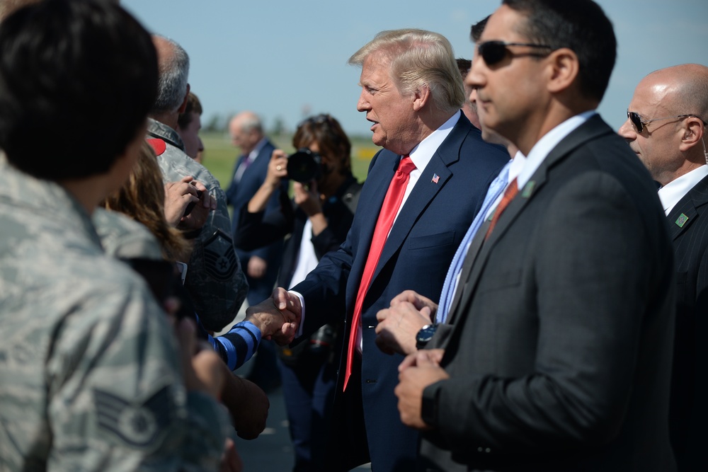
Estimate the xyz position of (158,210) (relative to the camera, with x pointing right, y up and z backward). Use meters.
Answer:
(-0.57, 0.07, -2.04)

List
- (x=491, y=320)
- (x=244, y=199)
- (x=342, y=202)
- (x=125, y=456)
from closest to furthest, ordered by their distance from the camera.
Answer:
(x=125, y=456)
(x=491, y=320)
(x=342, y=202)
(x=244, y=199)

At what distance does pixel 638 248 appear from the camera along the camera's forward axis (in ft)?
4.75

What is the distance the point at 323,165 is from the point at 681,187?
2531 mm

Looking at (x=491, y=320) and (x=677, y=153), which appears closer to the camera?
(x=491, y=320)

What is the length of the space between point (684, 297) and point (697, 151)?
2.57 ft

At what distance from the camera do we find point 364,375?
2762mm

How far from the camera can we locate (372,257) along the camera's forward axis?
295cm

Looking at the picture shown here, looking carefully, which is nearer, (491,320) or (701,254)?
(491,320)

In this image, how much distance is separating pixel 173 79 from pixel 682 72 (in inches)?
87.8

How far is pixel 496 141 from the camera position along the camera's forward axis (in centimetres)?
214

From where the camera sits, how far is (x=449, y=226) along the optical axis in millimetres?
2791

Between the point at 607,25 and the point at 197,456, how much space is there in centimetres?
131

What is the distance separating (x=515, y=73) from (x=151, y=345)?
1.06 meters

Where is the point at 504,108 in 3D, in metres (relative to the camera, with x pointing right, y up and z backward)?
(0.36, 0.31, -1.68)

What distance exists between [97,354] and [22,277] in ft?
0.60

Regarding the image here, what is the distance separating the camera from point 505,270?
5.08 ft

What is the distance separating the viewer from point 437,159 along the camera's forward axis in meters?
2.98

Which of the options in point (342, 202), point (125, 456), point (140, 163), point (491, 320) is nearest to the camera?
point (125, 456)

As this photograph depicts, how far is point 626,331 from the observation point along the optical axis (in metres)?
1.43

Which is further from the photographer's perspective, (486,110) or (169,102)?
(169,102)

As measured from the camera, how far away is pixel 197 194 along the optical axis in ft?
8.42

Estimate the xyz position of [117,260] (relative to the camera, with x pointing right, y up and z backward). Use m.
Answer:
(-0.41, -0.04, -1.20)
